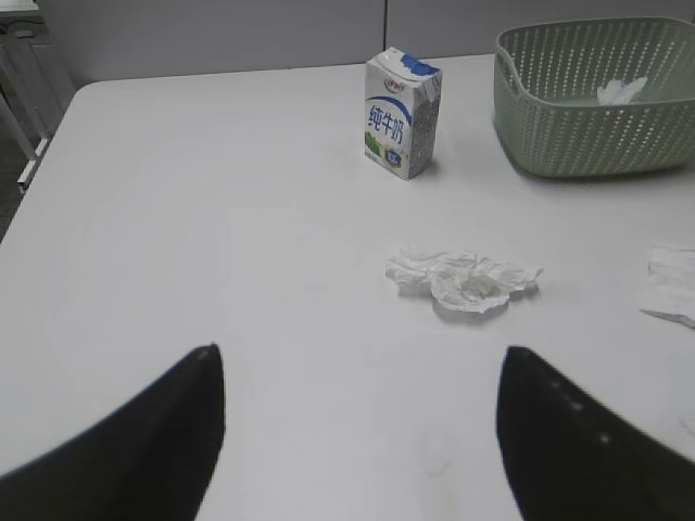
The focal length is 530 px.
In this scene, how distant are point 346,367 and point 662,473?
0.330 meters

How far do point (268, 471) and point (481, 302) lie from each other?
202 millimetres

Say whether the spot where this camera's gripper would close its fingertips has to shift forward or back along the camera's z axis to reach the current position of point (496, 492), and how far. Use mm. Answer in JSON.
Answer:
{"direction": "forward", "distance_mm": 212}

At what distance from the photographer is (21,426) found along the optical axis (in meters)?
0.368

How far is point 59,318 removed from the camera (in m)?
0.430

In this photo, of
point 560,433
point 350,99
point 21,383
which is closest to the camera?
point 560,433

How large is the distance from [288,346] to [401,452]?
0.374 feet

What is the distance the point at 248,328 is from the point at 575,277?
271 millimetres

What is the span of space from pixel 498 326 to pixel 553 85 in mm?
328

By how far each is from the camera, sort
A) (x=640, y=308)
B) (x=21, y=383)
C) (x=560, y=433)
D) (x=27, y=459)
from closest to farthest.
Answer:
(x=560, y=433) < (x=27, y=459) < (x=21, y=383) < (x=640, y=308)

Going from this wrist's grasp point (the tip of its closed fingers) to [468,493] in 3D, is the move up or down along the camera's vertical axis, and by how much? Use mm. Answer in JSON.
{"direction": "down", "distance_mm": 122}

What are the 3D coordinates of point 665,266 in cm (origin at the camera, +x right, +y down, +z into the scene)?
(26.1, 1.8, 44.8)

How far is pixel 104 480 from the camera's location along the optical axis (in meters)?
0.069

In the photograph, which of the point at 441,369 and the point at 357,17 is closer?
the point at 441,369

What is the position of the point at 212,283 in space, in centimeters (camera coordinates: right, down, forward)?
(-11.7, 3.3, 45.1)

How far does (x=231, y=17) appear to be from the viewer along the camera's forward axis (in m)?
0.634

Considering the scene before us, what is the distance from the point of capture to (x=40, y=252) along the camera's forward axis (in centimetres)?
48.0

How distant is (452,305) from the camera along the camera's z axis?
409mm

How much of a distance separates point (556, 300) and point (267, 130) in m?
0.353

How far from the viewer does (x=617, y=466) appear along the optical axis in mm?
74

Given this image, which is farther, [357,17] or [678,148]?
[357,17]

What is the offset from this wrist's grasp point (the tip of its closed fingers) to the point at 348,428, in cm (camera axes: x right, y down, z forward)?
(-0.4, 9.2, 24.2)

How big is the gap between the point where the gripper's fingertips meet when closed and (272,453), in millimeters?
260

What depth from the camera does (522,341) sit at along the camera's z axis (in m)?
0.406

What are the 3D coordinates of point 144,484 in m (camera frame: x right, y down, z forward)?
(-0.030, 0.035, 0.079)

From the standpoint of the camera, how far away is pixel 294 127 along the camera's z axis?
60.3 centimetres

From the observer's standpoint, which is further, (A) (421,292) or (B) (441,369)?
(A) (421,292)
